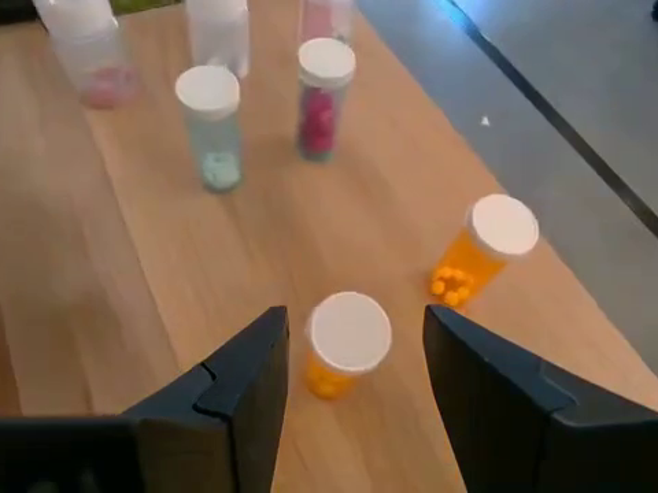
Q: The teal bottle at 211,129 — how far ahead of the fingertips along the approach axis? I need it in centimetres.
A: about 9.7 cm
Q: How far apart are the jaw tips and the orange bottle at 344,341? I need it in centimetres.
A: about 3.0 cm
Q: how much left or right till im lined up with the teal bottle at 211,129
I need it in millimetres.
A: left 57 mm
